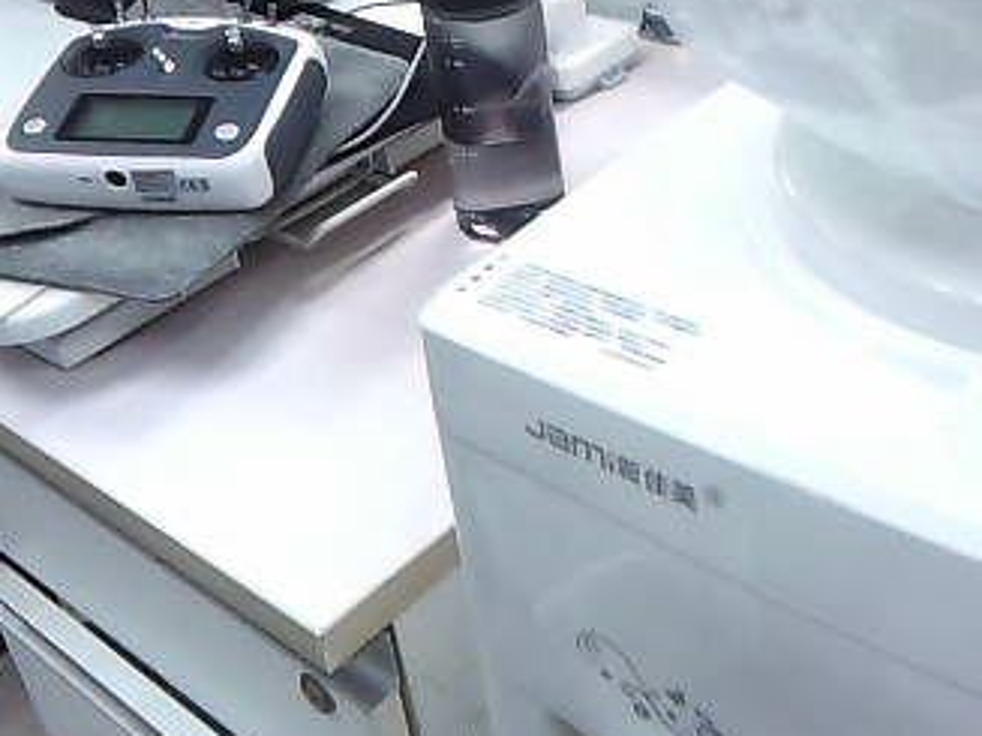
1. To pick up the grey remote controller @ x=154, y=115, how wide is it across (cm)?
18
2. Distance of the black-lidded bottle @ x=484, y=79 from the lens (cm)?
79
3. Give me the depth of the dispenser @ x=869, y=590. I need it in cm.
32
